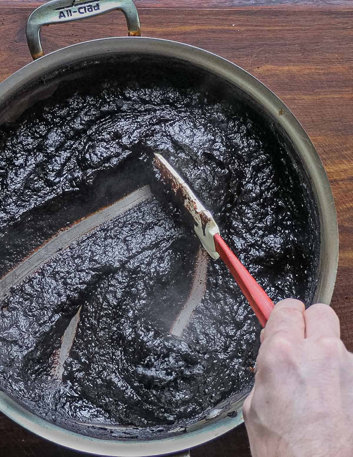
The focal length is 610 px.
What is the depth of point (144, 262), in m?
0.30
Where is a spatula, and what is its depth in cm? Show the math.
Position in the image: (216, 240)
Edge pixels: (156, 152), (268, 317)
Apparent size = sqrt((268 - 156)^2 + (317 - 152)^2) = 199 px
Actual size ≈ 8.7 cm
Distance from the camera = focal length * actual size / apparent size = 610 * 8.7 / 199 = 26.7 cm
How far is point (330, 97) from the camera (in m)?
0.30
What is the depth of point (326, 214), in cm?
25.3
